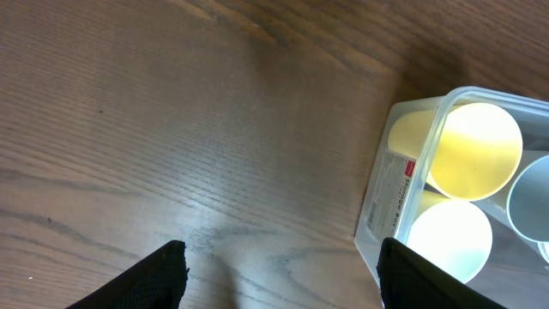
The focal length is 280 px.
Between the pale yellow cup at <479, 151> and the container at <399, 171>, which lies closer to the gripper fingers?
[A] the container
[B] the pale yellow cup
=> A
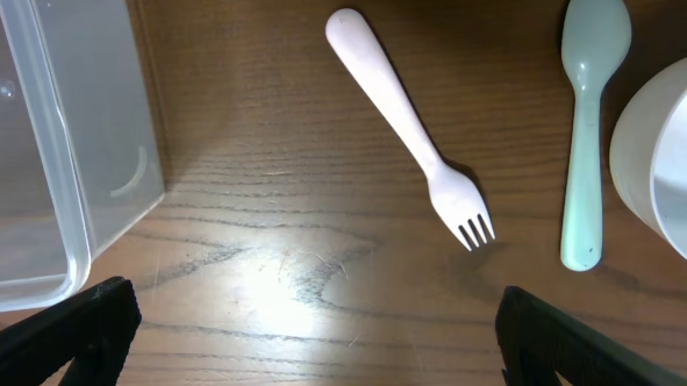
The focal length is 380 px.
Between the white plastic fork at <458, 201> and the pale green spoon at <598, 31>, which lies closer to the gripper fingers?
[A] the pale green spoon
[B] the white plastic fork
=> B
